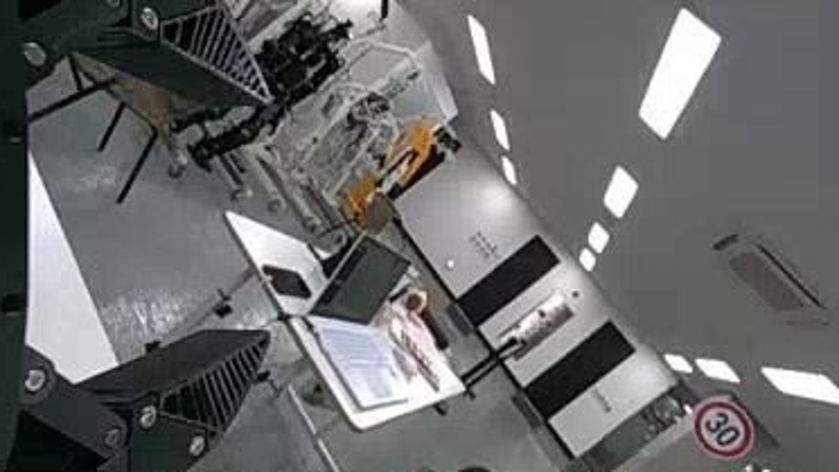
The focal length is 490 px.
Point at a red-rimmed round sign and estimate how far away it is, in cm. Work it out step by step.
Location: (725, 430)
Opposite edges: (695, 427), (754, 427)
Apparent span = 754 − 695 = 59 px
Real span ≈ 46.4 cm
Distance = focal length × real span / apparent span = 490 × 46.4 / 59 = 385.4 cm
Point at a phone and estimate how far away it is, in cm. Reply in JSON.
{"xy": [289, 285], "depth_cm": 114.2}
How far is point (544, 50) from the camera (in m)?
4.43
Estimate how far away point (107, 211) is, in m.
2.07
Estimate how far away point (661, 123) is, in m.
3.41
